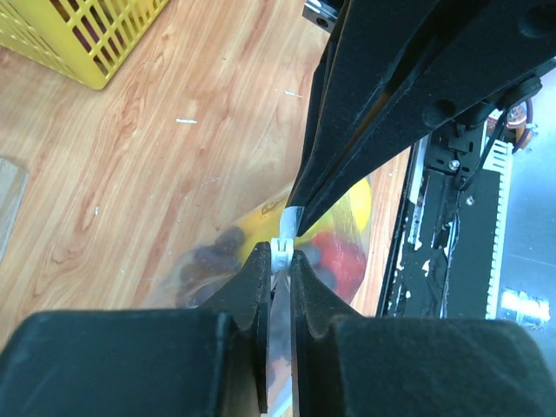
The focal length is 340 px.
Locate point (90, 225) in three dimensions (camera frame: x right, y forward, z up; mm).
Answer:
(-227, 397, -16)

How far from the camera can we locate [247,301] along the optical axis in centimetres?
8.5

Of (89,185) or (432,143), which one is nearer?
(89,185)

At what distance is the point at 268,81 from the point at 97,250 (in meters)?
0.307

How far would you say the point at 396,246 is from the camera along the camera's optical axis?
1.380 ft

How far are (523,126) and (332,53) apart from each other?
0.467 meters

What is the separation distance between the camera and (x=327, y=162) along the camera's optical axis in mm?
123

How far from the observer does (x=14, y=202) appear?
1.273 feet

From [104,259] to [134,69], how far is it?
257 mm

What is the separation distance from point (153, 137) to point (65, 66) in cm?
12.2

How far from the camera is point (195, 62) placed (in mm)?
465

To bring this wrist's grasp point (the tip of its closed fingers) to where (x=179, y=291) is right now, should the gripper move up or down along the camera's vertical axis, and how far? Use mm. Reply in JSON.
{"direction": "down", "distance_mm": 73}

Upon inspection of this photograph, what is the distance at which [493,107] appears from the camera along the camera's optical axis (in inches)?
16.06

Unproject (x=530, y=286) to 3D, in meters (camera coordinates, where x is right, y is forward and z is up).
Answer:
(0.308, 0.418, -0.093)

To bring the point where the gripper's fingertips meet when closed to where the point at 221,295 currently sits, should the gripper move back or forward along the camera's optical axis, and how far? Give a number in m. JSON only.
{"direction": "back", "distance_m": 0.059}

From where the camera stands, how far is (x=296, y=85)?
1.537ft

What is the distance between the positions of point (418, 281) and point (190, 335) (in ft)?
1.381

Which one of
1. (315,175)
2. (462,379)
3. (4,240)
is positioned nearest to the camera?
(462,379)

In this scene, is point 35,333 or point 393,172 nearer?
point 35,333

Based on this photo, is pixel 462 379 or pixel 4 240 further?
pixel 4 240

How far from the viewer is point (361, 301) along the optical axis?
39.9 cm

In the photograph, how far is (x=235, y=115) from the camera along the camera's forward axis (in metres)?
0.449

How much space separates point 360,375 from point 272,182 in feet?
1.319

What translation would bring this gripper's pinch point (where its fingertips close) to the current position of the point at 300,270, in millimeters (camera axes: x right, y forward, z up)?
(6, -36, -1)

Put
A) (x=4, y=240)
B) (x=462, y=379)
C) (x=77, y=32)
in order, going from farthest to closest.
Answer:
(x=4, y=240) → (x=77, y=32) → (x=462, y=379)

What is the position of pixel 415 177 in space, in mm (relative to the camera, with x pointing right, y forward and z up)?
(175, 446, 45)

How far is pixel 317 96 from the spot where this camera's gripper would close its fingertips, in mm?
73
